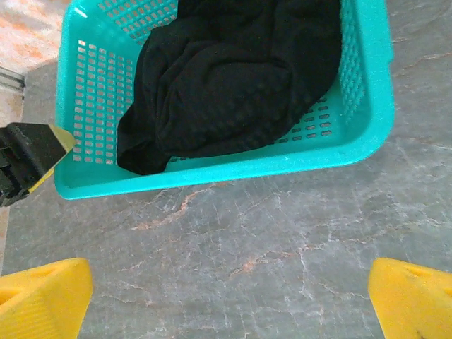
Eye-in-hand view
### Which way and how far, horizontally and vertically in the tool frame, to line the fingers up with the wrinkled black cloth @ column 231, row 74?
0.002 metres right, then 0.037 metres up

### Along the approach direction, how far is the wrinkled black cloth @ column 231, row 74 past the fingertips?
0.206 metres

